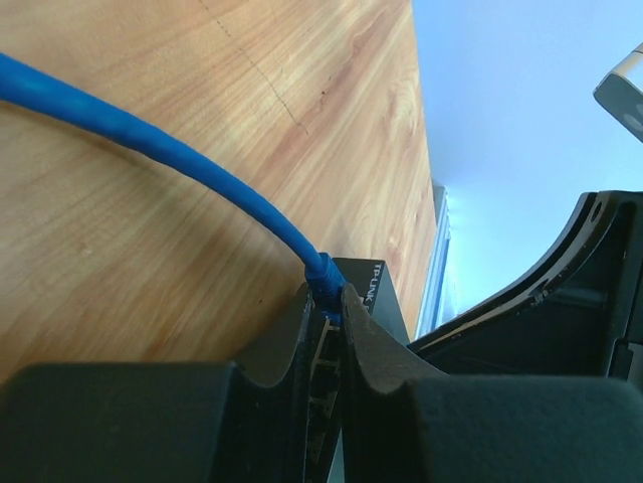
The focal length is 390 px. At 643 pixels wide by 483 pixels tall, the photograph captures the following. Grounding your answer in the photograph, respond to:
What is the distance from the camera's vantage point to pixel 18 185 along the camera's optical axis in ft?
0.207

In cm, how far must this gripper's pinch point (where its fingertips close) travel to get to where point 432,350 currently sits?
5.8

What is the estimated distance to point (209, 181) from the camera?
9.1 cm

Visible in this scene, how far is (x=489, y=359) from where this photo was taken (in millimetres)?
159

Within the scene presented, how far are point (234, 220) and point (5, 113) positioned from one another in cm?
6.1

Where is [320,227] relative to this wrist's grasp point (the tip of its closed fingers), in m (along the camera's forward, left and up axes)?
(0.021, 0.002, 0.028)

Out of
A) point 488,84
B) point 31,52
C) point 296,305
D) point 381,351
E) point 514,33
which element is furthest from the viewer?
point 488,84

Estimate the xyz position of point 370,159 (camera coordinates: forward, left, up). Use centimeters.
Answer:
(22.8, -2.4, 4.9)

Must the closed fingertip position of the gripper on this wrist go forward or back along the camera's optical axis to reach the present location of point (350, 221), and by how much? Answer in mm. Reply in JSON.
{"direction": "forward", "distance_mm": 53}

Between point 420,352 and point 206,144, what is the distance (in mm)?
129

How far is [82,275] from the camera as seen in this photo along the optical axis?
7.4 cm

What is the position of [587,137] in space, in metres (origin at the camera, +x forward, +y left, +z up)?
(0.402, -0.268, 0.111)

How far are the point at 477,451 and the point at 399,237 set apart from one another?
0.889 ft

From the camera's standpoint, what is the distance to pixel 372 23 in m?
0.223

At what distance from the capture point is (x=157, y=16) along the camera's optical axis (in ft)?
0.285

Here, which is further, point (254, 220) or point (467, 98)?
point (467, 98)

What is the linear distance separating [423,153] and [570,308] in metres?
0.260

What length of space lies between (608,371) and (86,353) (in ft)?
0.506

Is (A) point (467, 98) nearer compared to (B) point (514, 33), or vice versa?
(B) point (514, 33)

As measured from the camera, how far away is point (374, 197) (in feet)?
0.778

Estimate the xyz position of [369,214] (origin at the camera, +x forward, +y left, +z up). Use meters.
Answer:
(0.230, -0.024, 0.017)

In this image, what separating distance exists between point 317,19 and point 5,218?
0.461ft

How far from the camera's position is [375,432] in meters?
0.051

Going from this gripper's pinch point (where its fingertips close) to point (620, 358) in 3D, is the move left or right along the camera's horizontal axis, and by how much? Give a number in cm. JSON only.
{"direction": "right", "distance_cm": 10.0}

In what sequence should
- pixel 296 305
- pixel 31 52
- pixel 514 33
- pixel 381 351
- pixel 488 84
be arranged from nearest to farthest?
pixel 31 52, pixel 381 351, pixel 296 305, pixel 514 33, pixel 488 84

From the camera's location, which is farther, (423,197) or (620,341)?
(423,197)

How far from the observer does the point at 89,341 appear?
7.5cm
